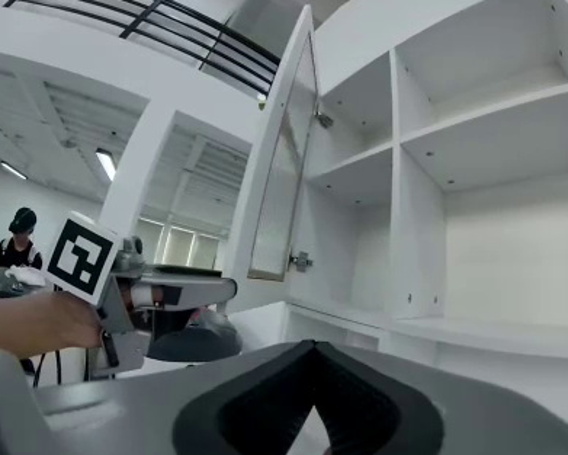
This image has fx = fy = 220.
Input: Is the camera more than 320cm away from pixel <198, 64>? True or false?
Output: false
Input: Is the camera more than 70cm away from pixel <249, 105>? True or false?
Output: true
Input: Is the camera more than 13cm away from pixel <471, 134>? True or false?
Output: true
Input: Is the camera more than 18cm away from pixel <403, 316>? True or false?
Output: true
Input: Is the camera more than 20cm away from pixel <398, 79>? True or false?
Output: true
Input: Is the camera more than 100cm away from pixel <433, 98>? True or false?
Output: false
